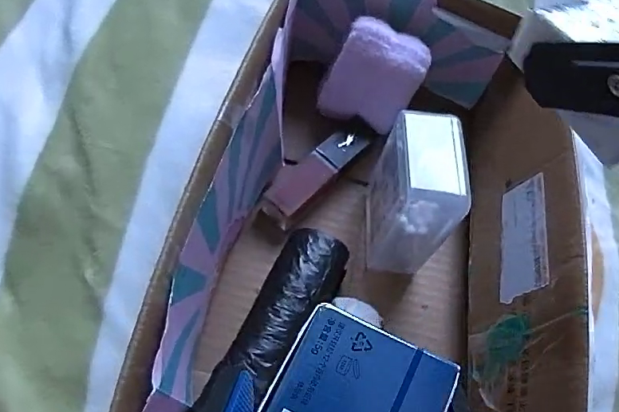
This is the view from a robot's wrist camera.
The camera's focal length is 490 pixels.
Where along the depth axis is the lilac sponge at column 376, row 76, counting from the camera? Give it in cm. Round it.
27 cm or so.
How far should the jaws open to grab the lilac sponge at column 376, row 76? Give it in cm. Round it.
It measures about 5 cm.
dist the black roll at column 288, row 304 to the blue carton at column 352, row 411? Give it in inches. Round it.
Looks like 6 in.
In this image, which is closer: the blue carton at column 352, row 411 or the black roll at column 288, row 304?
the blue carton
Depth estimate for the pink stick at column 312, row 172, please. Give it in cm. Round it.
About 27 cm.
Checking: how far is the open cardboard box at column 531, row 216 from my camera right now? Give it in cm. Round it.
Looks like 24 cm.
